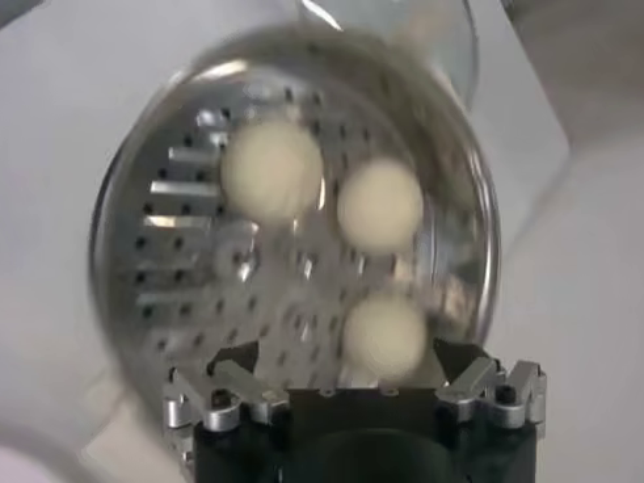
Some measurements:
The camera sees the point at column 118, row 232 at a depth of 28 cm.
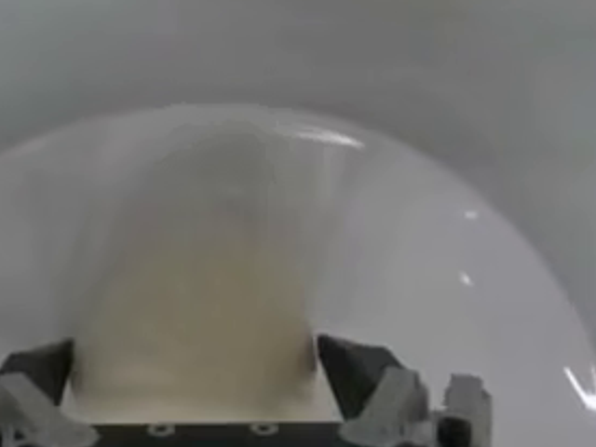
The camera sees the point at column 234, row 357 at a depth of 24 cm.
